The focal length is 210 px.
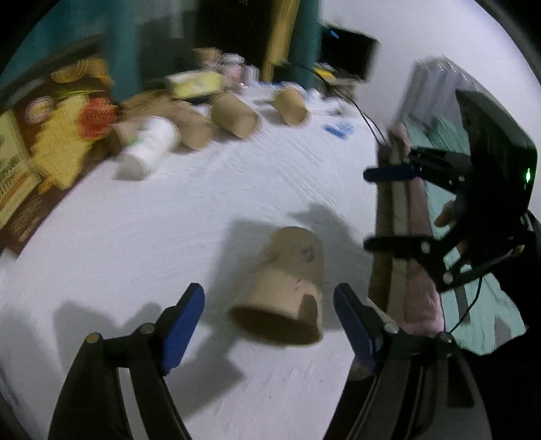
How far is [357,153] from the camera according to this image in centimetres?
37.1

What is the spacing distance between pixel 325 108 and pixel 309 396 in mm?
589

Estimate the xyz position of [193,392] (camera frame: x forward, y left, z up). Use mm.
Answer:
(128, 63, -137)

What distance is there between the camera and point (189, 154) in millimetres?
314

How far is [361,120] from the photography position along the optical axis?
48.3 centimetres

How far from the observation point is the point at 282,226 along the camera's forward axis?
244 mm

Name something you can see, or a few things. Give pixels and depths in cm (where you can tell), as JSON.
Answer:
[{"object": "brown cup", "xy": [287, 287], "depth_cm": 13.1}, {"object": "cracker box", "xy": [50, 148]}]

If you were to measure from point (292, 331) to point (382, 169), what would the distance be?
17.5 cm

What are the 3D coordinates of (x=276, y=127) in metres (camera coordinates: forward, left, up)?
(0.391, -0.018, 0.211)

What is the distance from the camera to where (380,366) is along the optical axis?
0.057 meters

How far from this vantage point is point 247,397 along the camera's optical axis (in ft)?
0.435

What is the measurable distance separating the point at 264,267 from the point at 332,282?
0.309 ft

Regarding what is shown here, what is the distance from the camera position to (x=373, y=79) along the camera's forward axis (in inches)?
56.09

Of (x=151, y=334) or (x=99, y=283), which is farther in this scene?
(x=99, y=283)

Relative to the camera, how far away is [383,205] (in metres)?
1.341

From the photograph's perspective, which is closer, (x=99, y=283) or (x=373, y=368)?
(x=373, y=368)

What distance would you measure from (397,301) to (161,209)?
0.780 meters

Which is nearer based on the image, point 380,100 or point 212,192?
point 212,192
